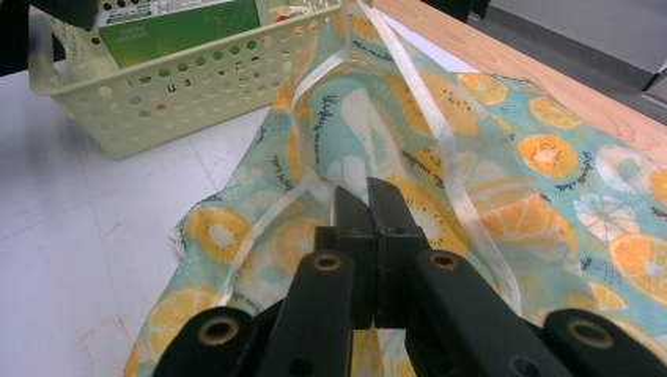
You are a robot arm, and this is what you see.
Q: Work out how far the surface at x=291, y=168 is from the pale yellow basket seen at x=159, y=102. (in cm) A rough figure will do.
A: approximately 14 cm
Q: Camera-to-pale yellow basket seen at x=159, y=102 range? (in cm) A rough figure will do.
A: approximately 29 cm
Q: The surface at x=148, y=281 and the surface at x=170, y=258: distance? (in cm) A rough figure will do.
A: approximately 2 cm
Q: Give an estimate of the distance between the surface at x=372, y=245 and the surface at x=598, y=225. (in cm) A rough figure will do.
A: approximately 24 cm
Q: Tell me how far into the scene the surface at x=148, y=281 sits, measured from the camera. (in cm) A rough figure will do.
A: approximately 24 cm
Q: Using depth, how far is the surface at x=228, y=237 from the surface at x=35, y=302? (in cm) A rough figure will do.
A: approximately 14 cm
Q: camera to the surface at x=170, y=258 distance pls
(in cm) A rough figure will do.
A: approximately 25 cm
